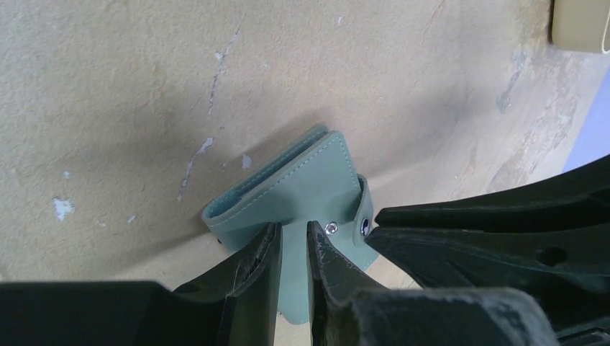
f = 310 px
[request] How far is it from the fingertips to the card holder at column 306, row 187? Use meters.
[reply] 0.020 m
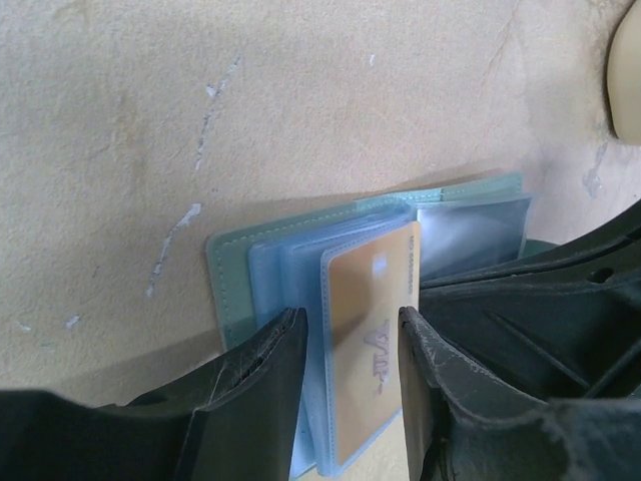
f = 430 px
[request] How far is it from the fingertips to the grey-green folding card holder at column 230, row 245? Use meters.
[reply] 0.047 m
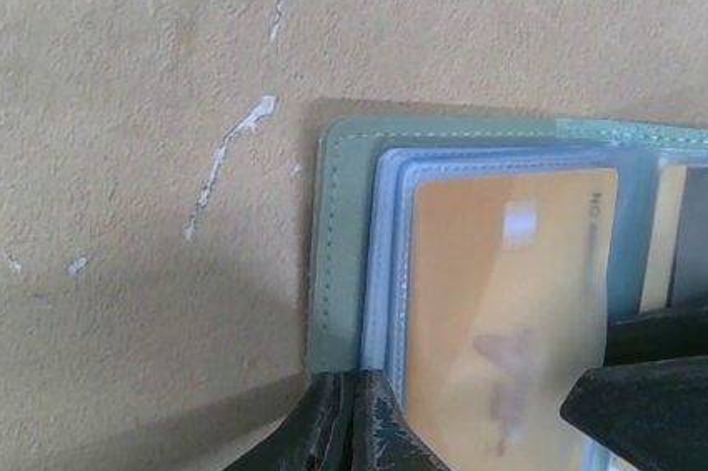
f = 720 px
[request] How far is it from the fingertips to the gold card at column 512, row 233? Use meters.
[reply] 0.048 m
